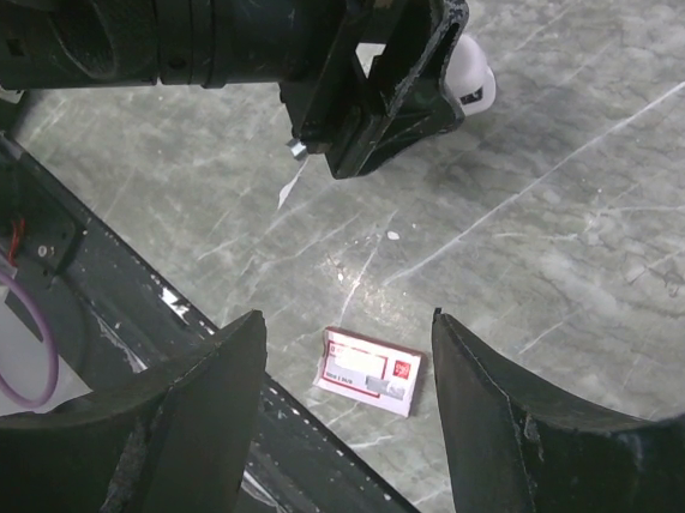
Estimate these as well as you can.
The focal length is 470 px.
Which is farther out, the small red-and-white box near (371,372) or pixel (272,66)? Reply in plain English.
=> the small red-and-white box near (371,372)
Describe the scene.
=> A grey, marble-patterned surface with pale veins is seen from above, with two dark gripper fingers at the bottom edge. A small red-and-white box lies on the surface between them. Another black mechanical part reaches in from the upper left, next to a white rounded object, and a dark rail runs along the lower left.
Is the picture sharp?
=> It is a little soft and grainy, but the main shapes are clear.
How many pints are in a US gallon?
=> There are 8 US pints in a US gallon.
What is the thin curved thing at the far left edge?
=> It looks like a purple cable or cord.
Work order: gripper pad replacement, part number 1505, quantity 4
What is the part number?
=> 1505
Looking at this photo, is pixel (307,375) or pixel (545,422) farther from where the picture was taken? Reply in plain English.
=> Looks like pixel (307,375).
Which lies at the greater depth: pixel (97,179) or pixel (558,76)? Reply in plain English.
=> Pixel (97,179) is further.
